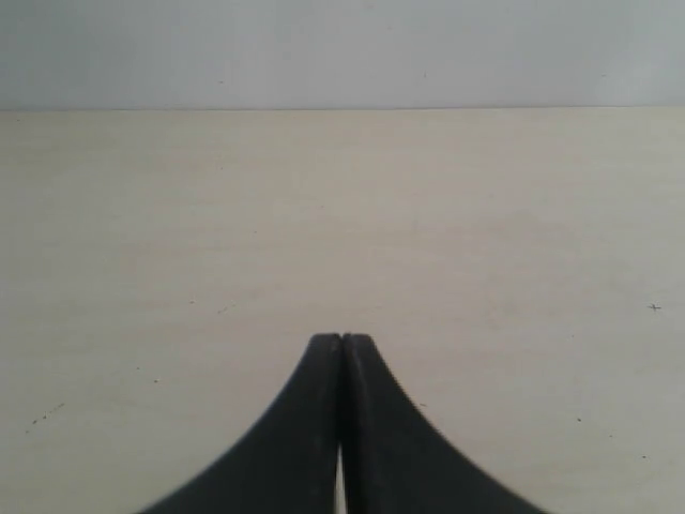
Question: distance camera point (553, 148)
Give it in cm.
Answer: 61.1 cm

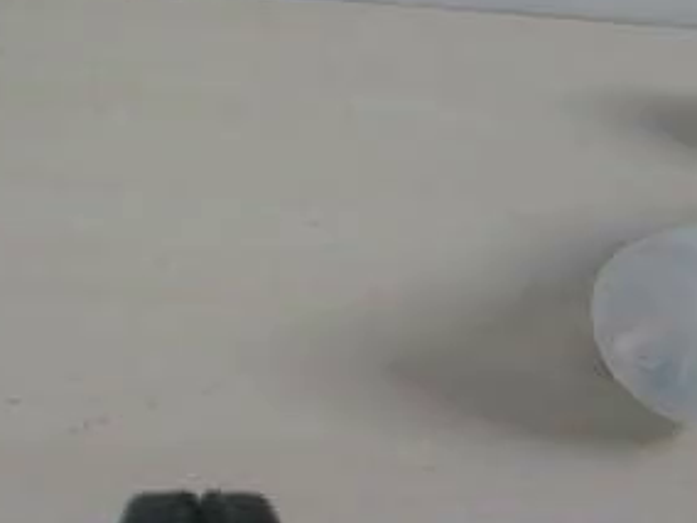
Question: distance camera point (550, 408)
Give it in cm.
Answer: 41.9 cm

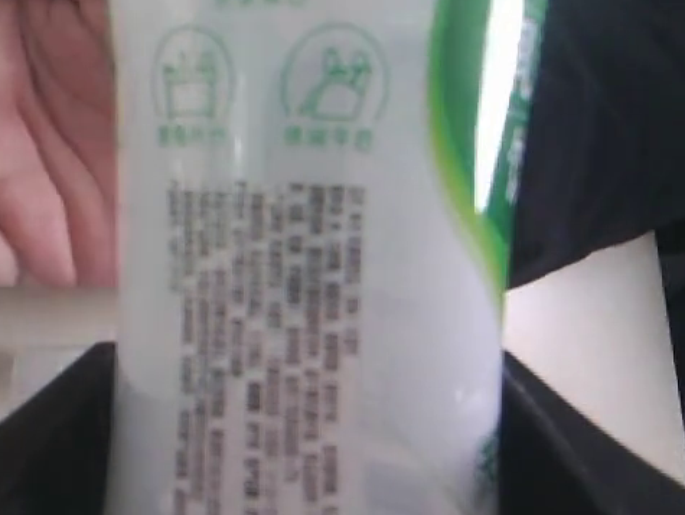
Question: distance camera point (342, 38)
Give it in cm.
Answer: 7.8 cm

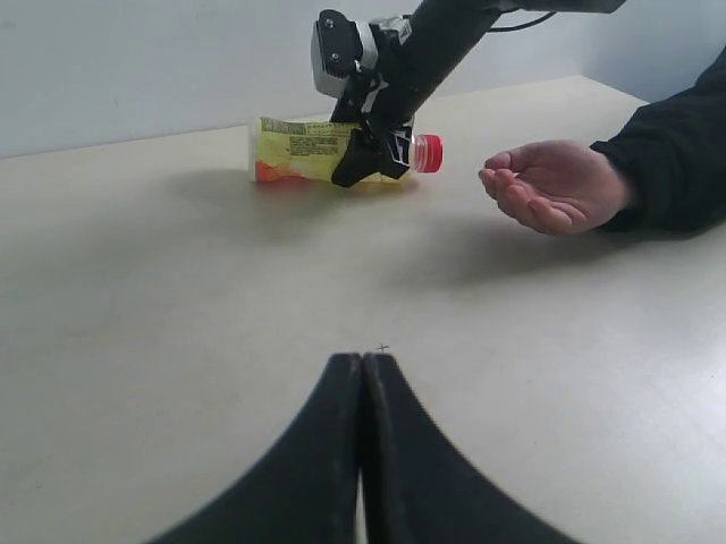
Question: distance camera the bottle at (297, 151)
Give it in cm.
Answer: 53.4 cm

